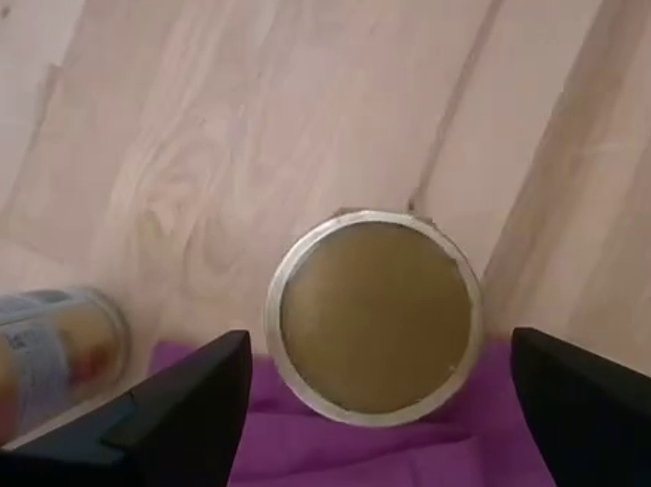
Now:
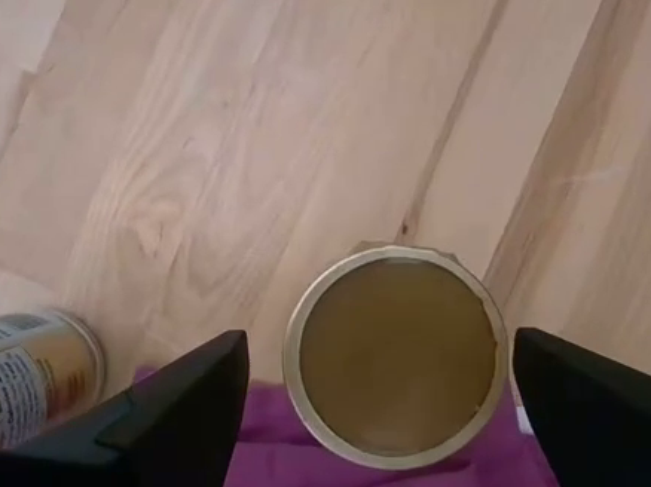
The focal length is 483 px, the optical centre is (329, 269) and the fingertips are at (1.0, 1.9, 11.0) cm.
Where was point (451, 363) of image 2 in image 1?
[427, 324]
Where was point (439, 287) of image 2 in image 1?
[415, 251]
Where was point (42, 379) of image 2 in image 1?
[65, 347]
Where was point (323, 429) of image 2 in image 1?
[302, 386]
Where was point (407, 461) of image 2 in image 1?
[386, 418]
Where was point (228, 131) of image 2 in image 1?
[237, 116]
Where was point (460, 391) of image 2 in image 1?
[436, 351]
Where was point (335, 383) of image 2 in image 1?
[314, 343]
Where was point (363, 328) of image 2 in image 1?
[341, 290]
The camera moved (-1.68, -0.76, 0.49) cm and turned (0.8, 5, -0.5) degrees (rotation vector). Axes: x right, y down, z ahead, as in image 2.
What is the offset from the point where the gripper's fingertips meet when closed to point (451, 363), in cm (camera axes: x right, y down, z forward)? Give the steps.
Match in image 1: (427, 324)
Lens distortion: small
Without the rotation = (427, 324) rotated by (-0.8, -5, 0.5) degrees = (383, 331)
Shift in x = 383 - 451 = -68 px
Pixels from centre = 383 - 329 = 54 px
Depth = (focal length × move right - pixels from centre × move ahead) / shift = (483 × (-1.68) - 54 × 0.49) / (-68) = (-811.44 - 26.46) / (-68) = -837.9 / (-68) = 12.3 cm
Right of the camera = (x - centre x) × depth / focal length = (451 - 329) × 12.3 / 483 = 3.1 cm
Down from the camera = (y - centre y) × depth / focal length = (363 - 269) × 12.3 / 483 = 2.4 cm
Offset = (right, down, depth) - fingertips = (3.1, 2.4, 12.3) - (1.0, 1.9, 11.0) = (2.1, 0.5, 1.3) cm
Between the fingers? maybe
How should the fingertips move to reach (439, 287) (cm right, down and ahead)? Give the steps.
Match in image 1: (415, 251)
Lens distortion: small
Without the rotation = (415, 251) rotated by (-0.8, -5, 0.5) degrees = (372, 258)
Shift in x = 372 - 439 = -67 px
Pixels from centre = 372 - 329 = 43 px
Depth = (focal length × move right - pixels from centre × move ahead) / shift = (483 × (-1.68) - 43 × 0.49) / (-67) = (-811.44 - 21.07) / (-67) = -832.51 / (-67) = 12.4 cm
Right of the camera = (x - centre x) × depth / focal length = (439 - 329) × 12.4 / 483 = 2.8 cm
Down from the camera = (y - centre y) × depth / focal length = (287 - 269) × 12.4 / 483 = 0.5 cm
Offset = (right, down, depth) - fingertips = (2.8, 0.5, 12.4) - (1.0, 1.9, 11.0) = (1.8, -1.4, 1.4) cm
Between the fingers? no
